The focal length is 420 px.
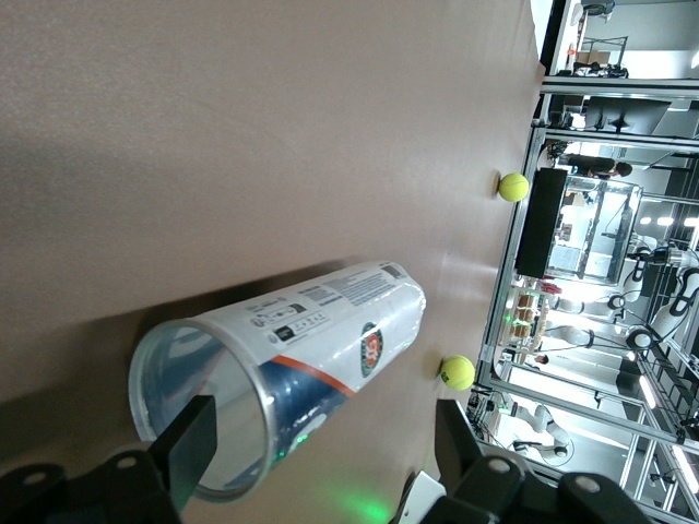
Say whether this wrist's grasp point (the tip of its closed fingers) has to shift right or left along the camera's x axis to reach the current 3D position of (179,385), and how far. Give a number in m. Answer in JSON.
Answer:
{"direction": "left", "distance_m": 0.070}

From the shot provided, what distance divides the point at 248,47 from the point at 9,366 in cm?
16.3

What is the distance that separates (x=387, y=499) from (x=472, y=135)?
59.2 centimetres

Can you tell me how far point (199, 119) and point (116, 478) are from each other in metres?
0.142

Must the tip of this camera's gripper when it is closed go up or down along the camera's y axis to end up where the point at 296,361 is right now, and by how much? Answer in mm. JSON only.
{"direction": "up", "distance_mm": 21}

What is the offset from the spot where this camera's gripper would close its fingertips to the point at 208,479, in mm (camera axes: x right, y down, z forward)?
(-52, 30, 17)

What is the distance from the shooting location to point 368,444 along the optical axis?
0.514 m

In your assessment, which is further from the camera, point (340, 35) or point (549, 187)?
point (549, 187)

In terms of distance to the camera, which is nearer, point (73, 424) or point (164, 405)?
point (73, 424)

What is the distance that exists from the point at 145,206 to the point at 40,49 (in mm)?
60

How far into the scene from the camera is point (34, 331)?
14.1 cm

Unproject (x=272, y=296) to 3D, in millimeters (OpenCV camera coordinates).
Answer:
(-41, 15, 216)

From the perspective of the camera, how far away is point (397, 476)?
699mm

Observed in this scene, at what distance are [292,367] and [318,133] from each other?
156 mm

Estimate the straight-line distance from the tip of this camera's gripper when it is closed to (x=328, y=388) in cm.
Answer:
3.5

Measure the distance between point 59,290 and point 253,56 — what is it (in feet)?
0.446

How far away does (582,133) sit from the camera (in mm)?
1778

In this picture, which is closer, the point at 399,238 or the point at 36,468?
the point at 36,468

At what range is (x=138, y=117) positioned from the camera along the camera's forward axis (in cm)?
15.7

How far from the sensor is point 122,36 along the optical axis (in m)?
0.146

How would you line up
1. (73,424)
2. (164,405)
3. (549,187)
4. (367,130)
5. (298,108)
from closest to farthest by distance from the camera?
(73,424)
(164,405)
(298,108)
(367,130)
(549,187)

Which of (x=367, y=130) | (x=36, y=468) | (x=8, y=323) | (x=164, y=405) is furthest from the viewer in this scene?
(x=367, y=130)

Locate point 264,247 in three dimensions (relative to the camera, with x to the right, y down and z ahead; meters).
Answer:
(-0.051, -0.011, 0.245)

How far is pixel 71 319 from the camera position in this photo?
0.496ft

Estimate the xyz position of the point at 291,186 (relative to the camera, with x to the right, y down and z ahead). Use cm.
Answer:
(-3.7, -4.9, 25.5)

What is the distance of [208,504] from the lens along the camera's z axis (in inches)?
9.78

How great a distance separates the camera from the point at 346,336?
0.219 m
